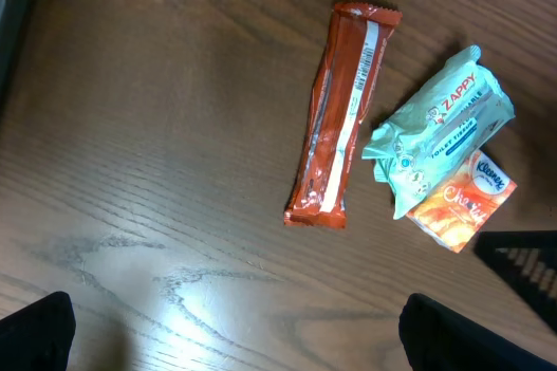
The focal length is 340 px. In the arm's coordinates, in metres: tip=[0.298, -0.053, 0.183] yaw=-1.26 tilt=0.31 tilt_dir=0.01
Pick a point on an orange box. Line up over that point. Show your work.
Orange box: pixel (450, 216)
Where the gripper would land: (212, 194)
Gap right in the image ≈ 0.189 m
Gap up in the image ≈ -0.012 m
Image right, in the arm's axes = (cos(yaw), sin(yaw)) = (cos(-1.26), sin(-1.26)) = (0.306, -0.952)
Image up, in the arm's axes = (-sin(yaw), cos(yaw)) = (0.952, 0.306)
Move = gap right · image right + gap up · image up = 0.189 · (0.306, -0.952) + (-0.012) · (0.952, 0.306) = (0.046, -0.184) m
Target = tip + move = (0.298, -0.053) + (0.046, -0.184) = (0.344, -0.237) m
Length of the move = √(0.046² + (-0.184)²) = 0.190 m
Lined up before moving (within 0.02 m)? 0.190 ≥ 0.02, so no
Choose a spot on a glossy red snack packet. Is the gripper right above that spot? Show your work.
Glossy red snack packet: pixel (364, 22)
Where the gripper would land: (212, 194)
Gap right in the image ≈ 0.111 m
Gap up in the image ≈ 0.133 m
Image right, in the arm's axes = (cos(yaw), sin(yaw)) = (cos(-1.26), sin(-1.26)) = (0.306, -0.952)
Image up, in the arm's axes = (-sin(yaw), cos(yaw)) = (0.952, 0.306)
Move = gap right · image right + gap up · image up = 0.111 · (0.306, -0.952) + 0.133 · (0.952, 0.306) = (0.161, -0.065) m
Target = tip + move = (0.298, -0.053) + (0.161, -0.065) = (0.459, -0.118) m
Length of the move = √(0.161² + (-0.065)²) = 0.174 m
Lined up (within 0.02 m)? 0.174 ≥ 0.02, so no
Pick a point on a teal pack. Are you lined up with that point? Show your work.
Teal pack: pixel (452, 115)
Where the gripper would land: (212, 194)
Gap right in the image ≈ 0.176 m
Gap up in the image ≈ 0.065 m
Image right, in the arm's axes = (cos(yaw), sin(yaw)) = (cos(-1.26), sin(-1.26)) = (0.306, -0.952)
Image up, in the arm's axes = (-sin(yaw), cos(yaw)) = (0.952, 0.306)
Move = gap right · image right + gap up · image up = 0.176 · (0.306, -0.952) + 0.065 · (0.952, 0.306) = (0.116, -0.148) m
Target = tip + move = (0.298, -0.053) + (0.116, -0.148) = (0.414, -0.201) m
Length of the move = √(0.116² + (-0.148)²) = 0.188 m
Lined up (within 0.02 m)? 0.188 ≥ 0.02, so no
